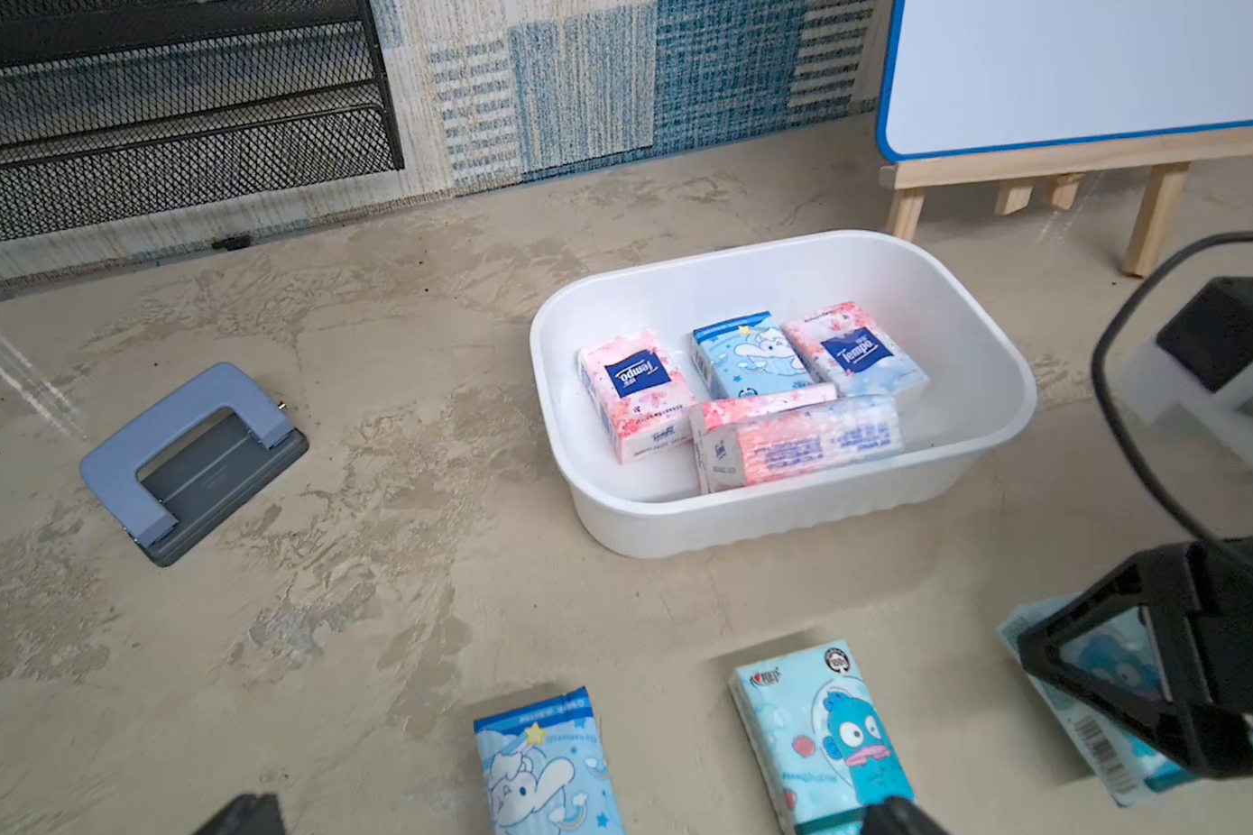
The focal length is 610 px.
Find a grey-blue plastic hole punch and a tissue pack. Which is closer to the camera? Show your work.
Grey-blue plastic hole punch: pixel (172, 503), depth ≈ 34.9 cm
Tissue pack: pixel (804, 702), depth ≈ 25.3 cm
Depths: 25.3 < 34.9
Closer: tissue pack
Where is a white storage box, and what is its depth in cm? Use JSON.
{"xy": [647, 514], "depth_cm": 26.3}
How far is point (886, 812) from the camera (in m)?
0.091
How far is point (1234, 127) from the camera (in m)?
0.350
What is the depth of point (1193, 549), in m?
0.192
